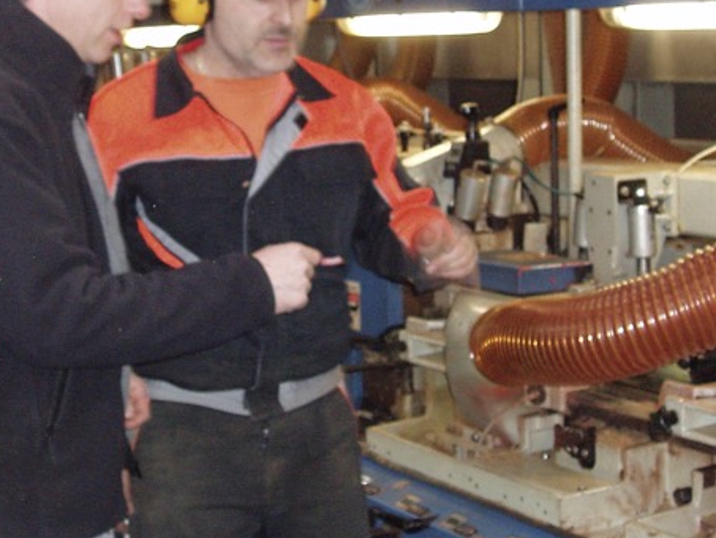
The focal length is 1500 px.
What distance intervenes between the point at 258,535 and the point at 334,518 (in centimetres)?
14

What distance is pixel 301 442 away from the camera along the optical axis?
2.36 metres

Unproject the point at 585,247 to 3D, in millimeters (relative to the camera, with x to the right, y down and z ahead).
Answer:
(432, -40, 2857)

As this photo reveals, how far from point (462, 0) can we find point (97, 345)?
143 cm

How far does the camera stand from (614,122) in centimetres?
344

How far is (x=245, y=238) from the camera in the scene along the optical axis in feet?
7.75

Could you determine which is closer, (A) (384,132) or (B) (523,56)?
(A) (384,132)

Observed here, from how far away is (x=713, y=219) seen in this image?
2631 millimetres

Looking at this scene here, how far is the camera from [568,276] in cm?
278

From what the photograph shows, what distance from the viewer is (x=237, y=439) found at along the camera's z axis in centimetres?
232

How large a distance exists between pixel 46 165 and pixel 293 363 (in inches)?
29.0

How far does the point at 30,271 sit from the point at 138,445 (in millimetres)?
798

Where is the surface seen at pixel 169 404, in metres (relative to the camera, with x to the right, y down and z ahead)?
(-0.30, 0.21, 2.35)

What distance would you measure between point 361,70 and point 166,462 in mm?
3104

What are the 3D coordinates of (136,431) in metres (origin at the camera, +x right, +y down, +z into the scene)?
(-0.35, 0.26, 2.38)

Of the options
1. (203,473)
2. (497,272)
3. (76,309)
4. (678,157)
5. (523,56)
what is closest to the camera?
(76,309)

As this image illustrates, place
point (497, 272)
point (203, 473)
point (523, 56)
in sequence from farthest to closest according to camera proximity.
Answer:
point (523, 56) > point (497, 272) > point (203, 473)

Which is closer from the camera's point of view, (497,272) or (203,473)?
(203,473)

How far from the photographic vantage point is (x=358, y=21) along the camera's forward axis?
11.1 feet

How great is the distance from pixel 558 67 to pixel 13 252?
2.98 m

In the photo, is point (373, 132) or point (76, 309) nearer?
point (76, 309)

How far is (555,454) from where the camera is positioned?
9.03 feet

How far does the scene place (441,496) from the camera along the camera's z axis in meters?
2.82
